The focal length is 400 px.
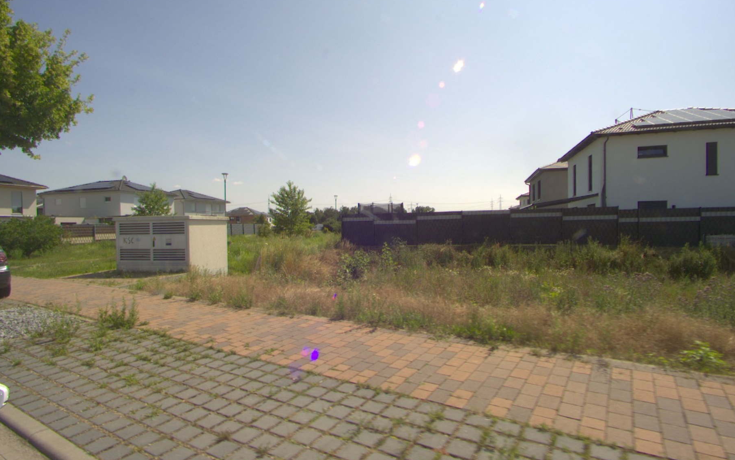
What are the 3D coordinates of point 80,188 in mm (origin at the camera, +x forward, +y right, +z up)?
(49525, -36018, 4944)

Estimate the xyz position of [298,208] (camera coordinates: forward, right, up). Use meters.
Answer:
(30.96, -5.41, 1.58)

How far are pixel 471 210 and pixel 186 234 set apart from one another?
48.6ft

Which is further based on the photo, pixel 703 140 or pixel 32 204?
pixel 32 204

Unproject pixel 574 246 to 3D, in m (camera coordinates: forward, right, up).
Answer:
(20.41, 10.52, -0.81)

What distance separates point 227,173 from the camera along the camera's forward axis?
99.5 feet

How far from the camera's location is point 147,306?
7097mm

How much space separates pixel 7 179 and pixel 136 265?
37.3m

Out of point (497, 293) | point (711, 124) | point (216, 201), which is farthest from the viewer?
point (216, 201)

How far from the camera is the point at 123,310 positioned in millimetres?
5962

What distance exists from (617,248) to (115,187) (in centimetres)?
5138

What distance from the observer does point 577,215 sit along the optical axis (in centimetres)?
2046

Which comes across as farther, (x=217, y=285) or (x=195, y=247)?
(x=195, y=247)

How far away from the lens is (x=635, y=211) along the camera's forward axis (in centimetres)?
1980

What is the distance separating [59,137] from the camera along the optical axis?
6872 mm

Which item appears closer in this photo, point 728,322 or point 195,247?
point 728,322

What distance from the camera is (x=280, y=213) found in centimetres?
3135

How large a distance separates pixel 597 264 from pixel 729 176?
416 inches

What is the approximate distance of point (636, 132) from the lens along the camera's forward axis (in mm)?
22307

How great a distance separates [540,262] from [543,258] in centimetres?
35

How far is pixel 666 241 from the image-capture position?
64.0 feet

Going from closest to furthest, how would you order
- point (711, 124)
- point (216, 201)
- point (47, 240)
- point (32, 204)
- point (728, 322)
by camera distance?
point (728, 322) < point (47, 240) < point (711, 124) < point (32, 204) < point (216, 201)

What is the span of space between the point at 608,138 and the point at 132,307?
82.0 feet
